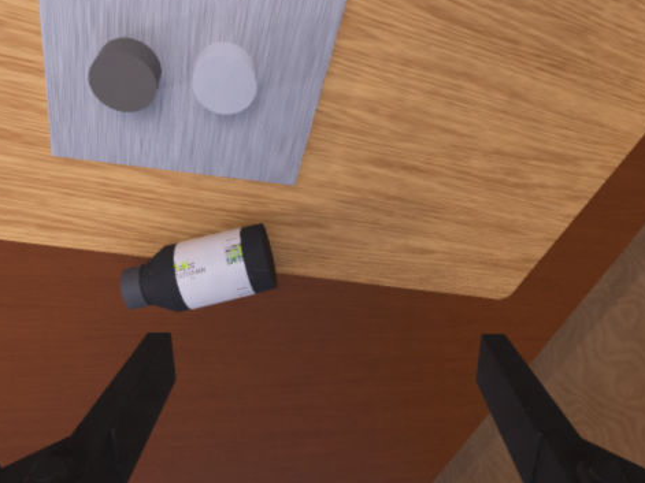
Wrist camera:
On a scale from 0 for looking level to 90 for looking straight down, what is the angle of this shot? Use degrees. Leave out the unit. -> 46
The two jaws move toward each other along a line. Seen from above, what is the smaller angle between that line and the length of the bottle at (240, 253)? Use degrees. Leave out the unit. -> 9
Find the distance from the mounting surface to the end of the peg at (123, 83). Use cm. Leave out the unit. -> 2.2
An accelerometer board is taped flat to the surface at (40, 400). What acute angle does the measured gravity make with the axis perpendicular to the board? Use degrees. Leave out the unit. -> 0
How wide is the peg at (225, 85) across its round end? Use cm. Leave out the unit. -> 3.3
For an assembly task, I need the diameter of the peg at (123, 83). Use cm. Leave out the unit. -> 3.2
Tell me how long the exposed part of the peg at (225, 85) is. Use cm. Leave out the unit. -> 2.0
